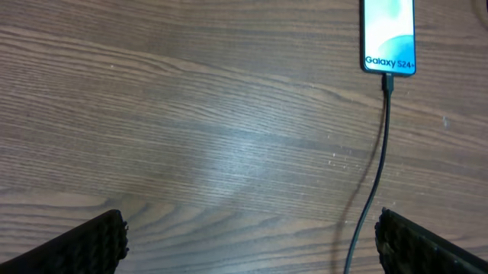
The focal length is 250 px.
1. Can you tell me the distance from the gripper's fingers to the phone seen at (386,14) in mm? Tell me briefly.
Looks like 357 mm.
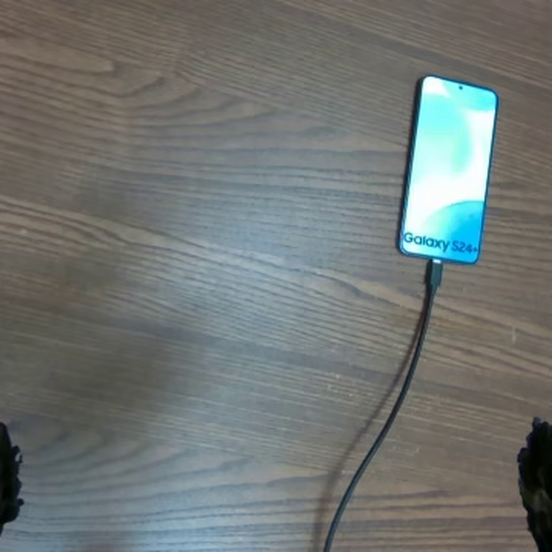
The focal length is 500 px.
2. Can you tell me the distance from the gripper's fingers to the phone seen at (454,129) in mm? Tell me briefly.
Looks like 411 mm.
